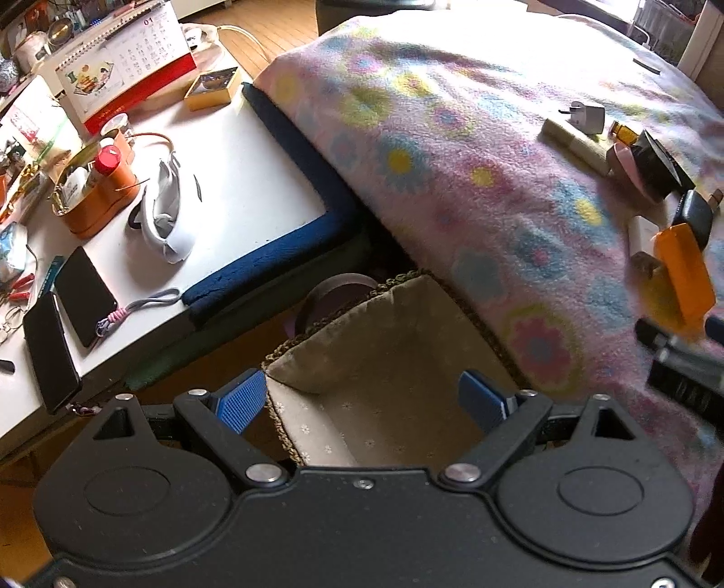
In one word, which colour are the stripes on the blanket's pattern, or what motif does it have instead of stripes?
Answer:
Flowers
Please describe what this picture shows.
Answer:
The picture shows a robotic gripper above a fabric-lined basket, with a cluttered white table on the left and a bed with a colourful floral blanket and assorted small items on the right.
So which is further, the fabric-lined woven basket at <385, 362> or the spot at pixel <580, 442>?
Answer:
The fabric-lined woven basket at <385, 362> is deeper.
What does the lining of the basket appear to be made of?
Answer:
The lining of the basket appears to be made of fabric.
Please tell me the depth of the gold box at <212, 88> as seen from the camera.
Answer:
That's 45.9 centimetres.
